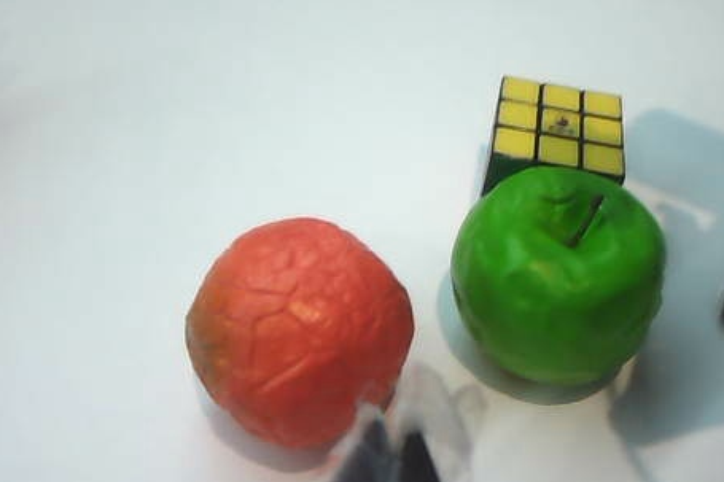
Prompt: In the camera's view, would moving the gripper a little to the right bring it sideways nearer to the apple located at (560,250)?
Response: yes

Prompt: Where should a highlight box go to cover the apple, right or left?
Response: right

Prompt: If the orange located at (301,317) were moved across to the opposite side of the gripper, which way would it go in the image, left or right?
Response: right

Prompt: If the orange located at (301,317) were removed, would the number of items to the left of the gripper, from the camera's view, go down?
Response: yes

